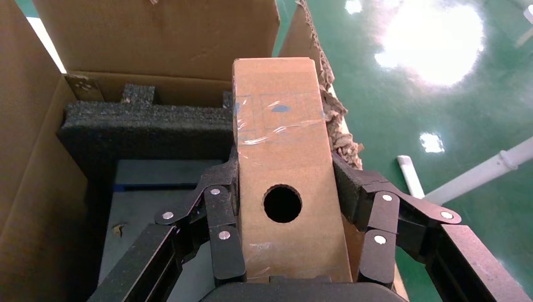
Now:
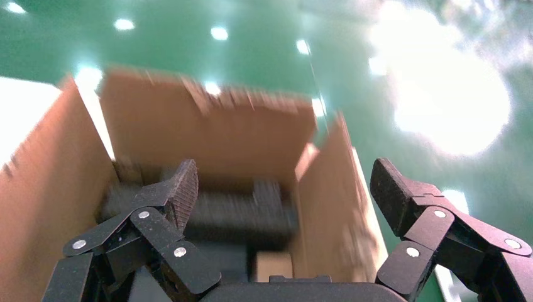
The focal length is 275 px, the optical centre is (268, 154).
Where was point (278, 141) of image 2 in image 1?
[241, 39]
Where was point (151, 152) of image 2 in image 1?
[107, 63]
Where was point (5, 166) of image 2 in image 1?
out of view
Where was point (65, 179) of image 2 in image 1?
[4, 78]
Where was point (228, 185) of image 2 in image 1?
[196, 98]
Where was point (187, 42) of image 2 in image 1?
out of view
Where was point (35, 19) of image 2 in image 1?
out of view
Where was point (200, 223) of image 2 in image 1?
[169, 131]
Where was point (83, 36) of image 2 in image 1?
out of view
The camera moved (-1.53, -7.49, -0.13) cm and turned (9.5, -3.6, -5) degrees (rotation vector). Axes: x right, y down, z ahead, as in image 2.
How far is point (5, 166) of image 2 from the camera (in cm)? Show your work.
Match in image 1: out of view, so can't triangulate
Depth by eye: about 20.7 cm
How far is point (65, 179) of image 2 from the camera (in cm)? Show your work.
Match in image 1: (4, 78)
Lens distortion: small
Corrected for the turn = (4, 78) rotated by (-9.5, 3.6, 5) degrees = (49, 108)
Disparity in y = 108 - 179 = -71 px
Pixels from centre = 108 - 154 = -46 px
Depth = (focal length * move down - pixels from centre * move ahead) / disparity = (275 * (-7.49) - (-46) * (-0.13)) / (-71) = (-2059.75 - 5.98) / (-71) = -2065.73 / (-71) = 29.1 cm
